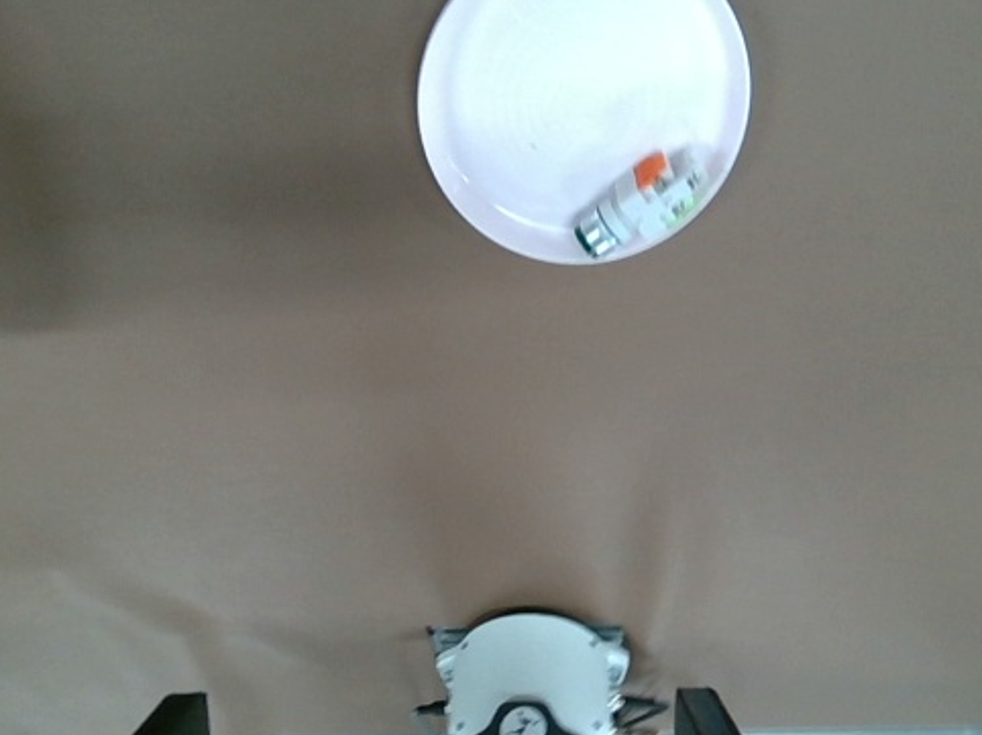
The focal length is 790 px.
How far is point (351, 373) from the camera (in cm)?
58.2
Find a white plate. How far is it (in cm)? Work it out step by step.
Pixel: (583, 55)
Endpoints: (431, 164), (732, 14)
Apparent span = √((732 - 431)² + (164 - 14)²) = 336 px
Actual span ≈ 18.2 cm
Distance from the camera = focal length × actual span / apparent span = 790 × 18.2 / 336 = 42.8 cm
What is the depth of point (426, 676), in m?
0.824
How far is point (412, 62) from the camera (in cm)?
44.5
